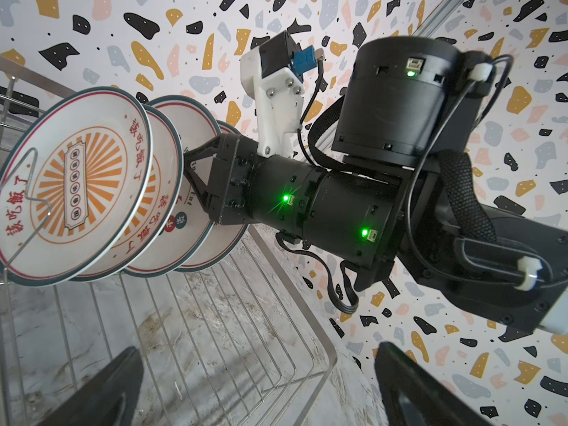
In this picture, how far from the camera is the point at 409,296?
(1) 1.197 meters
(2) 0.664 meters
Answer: 2
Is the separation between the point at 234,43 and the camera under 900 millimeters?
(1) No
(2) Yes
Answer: 2
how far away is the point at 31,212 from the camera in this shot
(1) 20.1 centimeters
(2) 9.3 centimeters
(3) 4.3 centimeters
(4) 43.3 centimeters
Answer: 1
